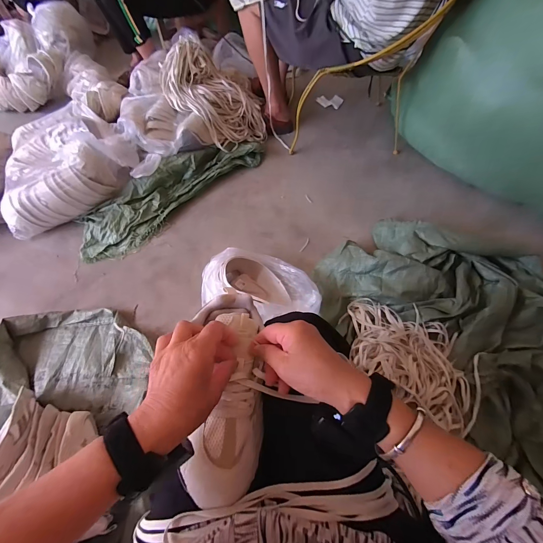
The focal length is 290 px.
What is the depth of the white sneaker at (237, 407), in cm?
37.4
